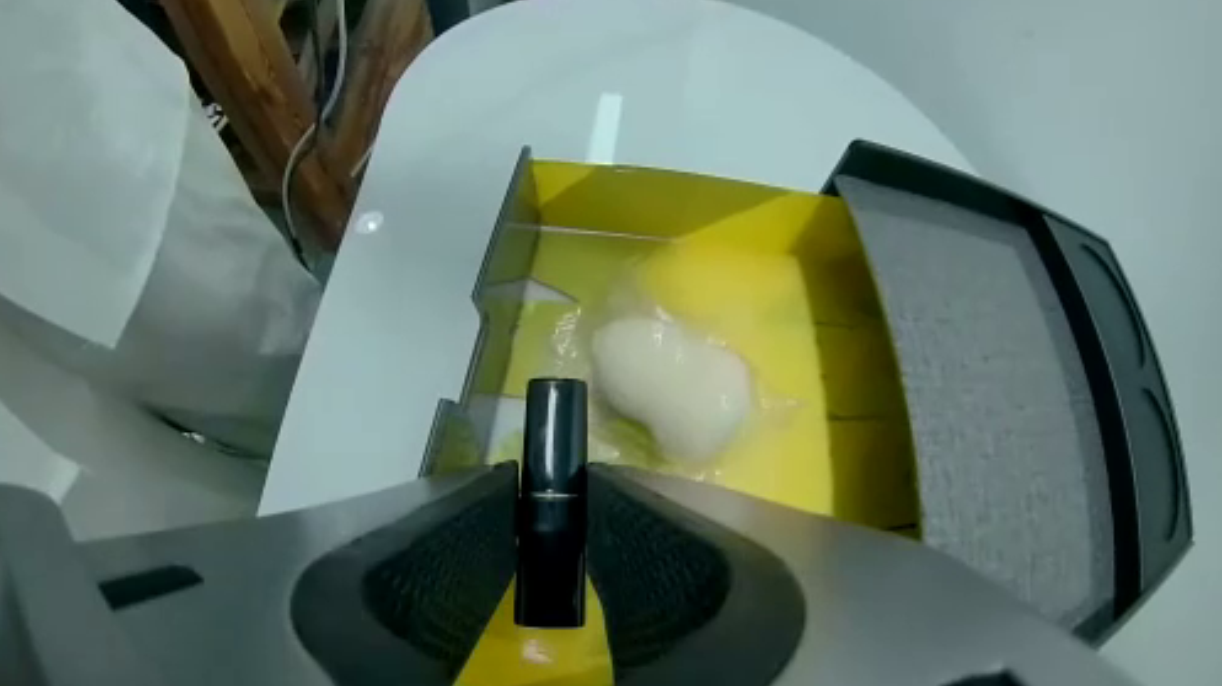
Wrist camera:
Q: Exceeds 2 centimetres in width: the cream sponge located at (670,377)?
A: yes
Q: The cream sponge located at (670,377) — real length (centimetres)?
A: 5.7
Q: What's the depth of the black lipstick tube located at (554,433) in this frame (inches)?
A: 4.6
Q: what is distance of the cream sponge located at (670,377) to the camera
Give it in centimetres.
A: 11.1
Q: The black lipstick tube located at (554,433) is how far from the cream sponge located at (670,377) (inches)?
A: 1.6
